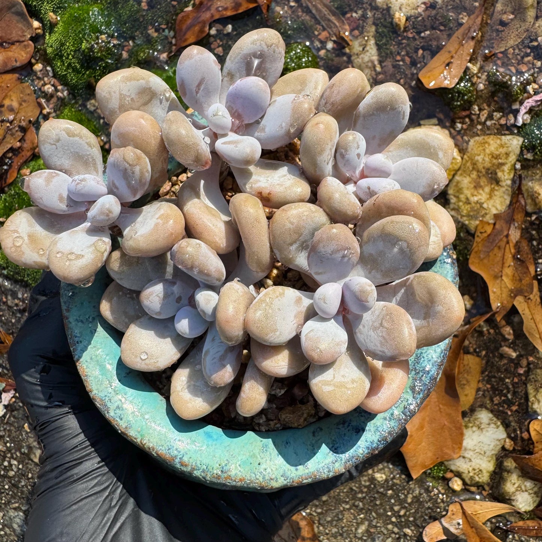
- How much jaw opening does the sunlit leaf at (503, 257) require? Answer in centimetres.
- 2.3 cm
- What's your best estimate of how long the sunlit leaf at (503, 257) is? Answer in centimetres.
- 4.9 cm
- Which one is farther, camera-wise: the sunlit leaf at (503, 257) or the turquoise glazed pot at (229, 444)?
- the sunlit leaf
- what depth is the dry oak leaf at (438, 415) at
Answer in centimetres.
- 29.2 cm
